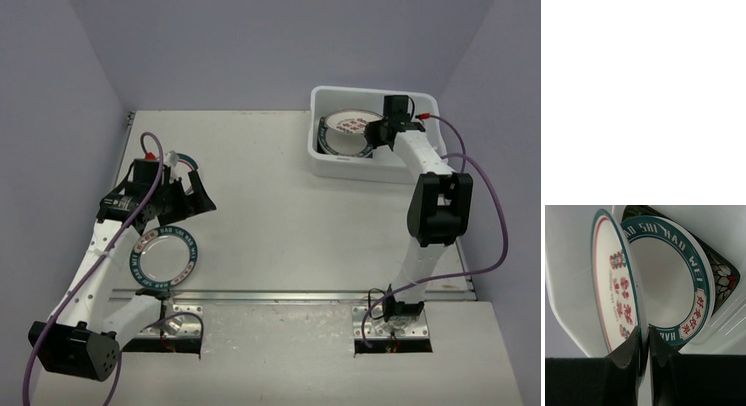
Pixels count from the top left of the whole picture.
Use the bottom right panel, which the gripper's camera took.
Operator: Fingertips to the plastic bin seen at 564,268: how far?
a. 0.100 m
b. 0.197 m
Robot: b.
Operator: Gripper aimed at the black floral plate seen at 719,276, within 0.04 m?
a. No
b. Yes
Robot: a.
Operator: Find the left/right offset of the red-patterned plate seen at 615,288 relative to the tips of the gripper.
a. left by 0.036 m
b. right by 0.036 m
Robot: a.
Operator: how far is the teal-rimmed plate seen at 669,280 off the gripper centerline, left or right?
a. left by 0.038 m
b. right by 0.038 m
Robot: b.
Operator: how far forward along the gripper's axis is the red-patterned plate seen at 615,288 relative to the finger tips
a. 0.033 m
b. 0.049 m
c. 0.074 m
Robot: c.
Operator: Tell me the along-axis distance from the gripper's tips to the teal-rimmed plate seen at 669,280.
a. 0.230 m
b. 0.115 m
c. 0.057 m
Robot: b.
